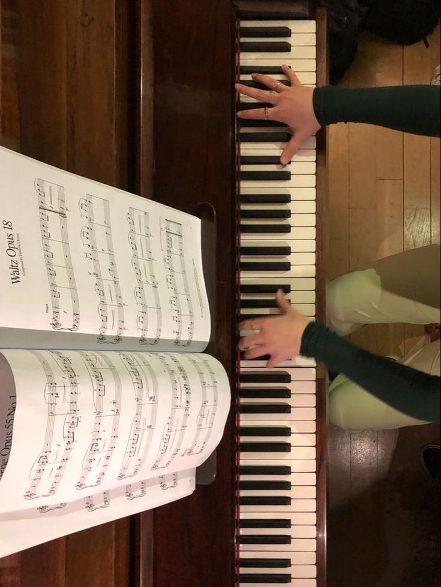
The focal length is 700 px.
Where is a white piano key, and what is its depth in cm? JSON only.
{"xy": [282, 23], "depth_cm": 132.4}
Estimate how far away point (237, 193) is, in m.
1.34
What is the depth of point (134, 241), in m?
1.13
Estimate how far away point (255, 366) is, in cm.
135.5
